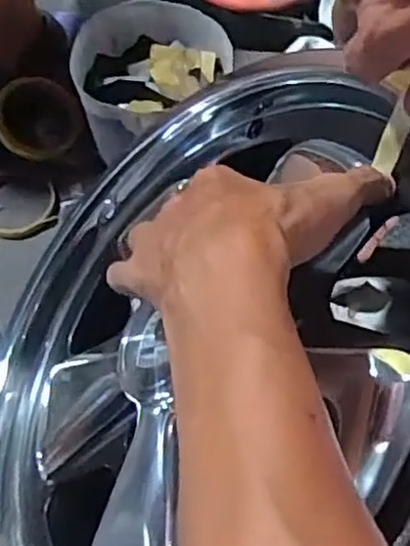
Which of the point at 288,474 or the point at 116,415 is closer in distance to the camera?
the point at 288,474

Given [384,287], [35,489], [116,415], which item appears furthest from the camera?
[384,287]

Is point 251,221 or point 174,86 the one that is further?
point 174,86

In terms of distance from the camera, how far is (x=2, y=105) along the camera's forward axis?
2.454 ft

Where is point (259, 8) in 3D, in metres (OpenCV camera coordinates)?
(0.065, -0.311, 0.769)

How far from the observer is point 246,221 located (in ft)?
0.857

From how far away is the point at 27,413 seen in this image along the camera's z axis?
1.688ft

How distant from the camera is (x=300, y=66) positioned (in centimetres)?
43.6

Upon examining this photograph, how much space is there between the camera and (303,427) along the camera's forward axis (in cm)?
18.7

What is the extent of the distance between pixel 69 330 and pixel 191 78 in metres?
0.312

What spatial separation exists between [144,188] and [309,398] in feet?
1.152

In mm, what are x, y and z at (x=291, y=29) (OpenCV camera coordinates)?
(105, -295, 792)

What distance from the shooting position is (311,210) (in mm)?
283

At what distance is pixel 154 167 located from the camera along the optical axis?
20.37 inches

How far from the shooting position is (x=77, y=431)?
45.2cm

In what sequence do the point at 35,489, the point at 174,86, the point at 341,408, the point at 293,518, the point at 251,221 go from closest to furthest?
1. the point at 293,518
2. the point at 251,221
3. the point at 341,408
4. the point at 35,489
5. the point at 174,86

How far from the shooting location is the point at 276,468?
0.575 ft

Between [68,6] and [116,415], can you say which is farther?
[68,6]

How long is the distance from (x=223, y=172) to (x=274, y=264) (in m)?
0.103

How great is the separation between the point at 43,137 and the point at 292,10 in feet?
1.066

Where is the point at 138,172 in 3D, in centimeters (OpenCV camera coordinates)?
(-5.2, -7.9, 52.3)

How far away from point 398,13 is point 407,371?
6.13 inches

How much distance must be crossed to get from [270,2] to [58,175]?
0.317 m
